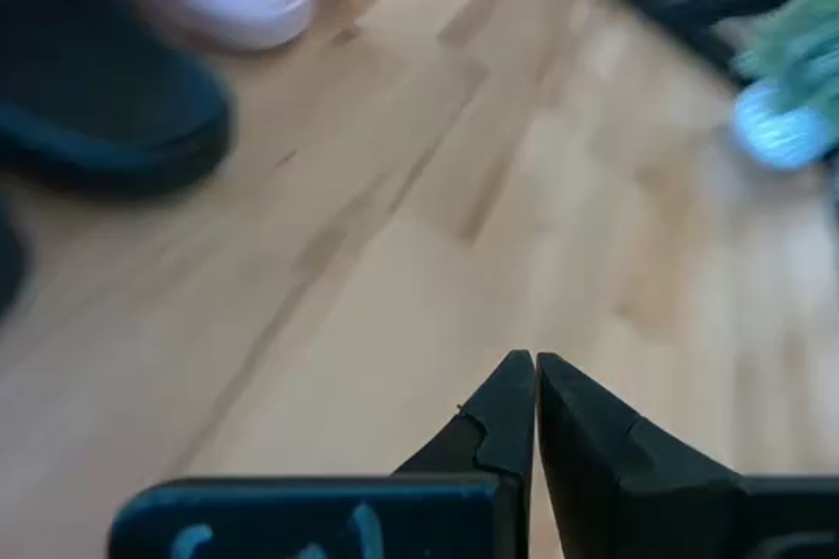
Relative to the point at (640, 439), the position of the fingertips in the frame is higher.
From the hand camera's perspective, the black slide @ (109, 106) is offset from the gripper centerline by 6 cm up.
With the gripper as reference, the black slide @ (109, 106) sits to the left.
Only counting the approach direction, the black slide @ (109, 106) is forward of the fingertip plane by 10 cm.
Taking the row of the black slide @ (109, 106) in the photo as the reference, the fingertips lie below it.
